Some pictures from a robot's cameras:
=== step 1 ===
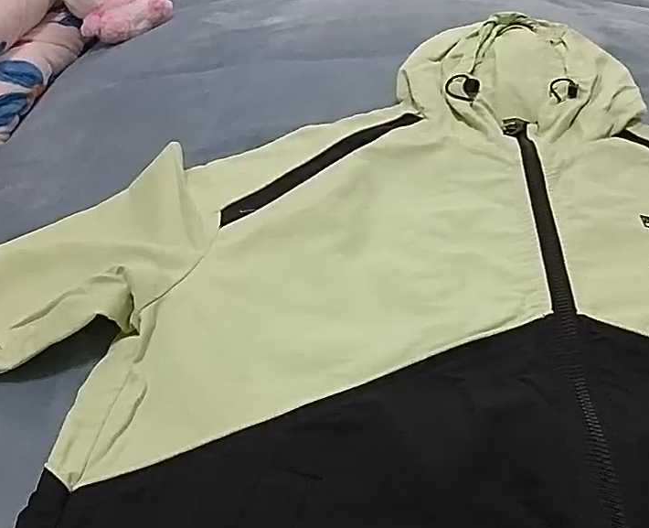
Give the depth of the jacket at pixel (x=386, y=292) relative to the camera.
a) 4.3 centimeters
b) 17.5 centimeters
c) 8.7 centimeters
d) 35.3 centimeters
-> d
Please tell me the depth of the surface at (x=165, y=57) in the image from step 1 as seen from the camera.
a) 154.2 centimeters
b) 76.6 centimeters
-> b
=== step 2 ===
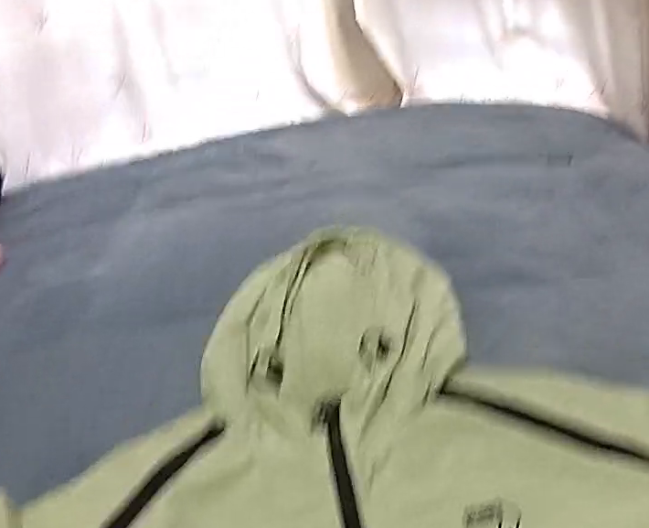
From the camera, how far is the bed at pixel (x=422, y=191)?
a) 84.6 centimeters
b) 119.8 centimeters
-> a
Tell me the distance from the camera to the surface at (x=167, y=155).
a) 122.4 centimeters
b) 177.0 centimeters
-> a
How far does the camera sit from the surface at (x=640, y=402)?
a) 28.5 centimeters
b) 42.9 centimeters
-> b
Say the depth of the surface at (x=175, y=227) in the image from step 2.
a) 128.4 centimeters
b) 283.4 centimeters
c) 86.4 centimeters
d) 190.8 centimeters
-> c
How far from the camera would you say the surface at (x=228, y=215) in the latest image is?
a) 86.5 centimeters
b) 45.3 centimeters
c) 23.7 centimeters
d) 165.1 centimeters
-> a
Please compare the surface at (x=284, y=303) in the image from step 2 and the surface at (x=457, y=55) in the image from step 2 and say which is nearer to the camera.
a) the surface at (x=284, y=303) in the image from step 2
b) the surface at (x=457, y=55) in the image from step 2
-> a
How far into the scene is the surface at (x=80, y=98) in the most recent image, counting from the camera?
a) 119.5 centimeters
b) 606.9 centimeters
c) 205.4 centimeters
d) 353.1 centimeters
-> a
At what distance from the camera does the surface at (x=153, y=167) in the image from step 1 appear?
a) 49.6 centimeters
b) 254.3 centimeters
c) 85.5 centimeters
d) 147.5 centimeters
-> a
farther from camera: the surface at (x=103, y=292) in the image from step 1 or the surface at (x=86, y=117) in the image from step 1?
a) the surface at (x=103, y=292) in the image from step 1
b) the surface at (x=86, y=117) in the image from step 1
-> b
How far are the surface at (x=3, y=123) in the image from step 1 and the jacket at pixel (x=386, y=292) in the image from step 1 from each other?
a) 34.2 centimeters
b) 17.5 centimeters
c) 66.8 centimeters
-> c
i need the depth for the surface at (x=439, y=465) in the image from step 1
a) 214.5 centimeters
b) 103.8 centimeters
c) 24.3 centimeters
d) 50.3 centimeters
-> c
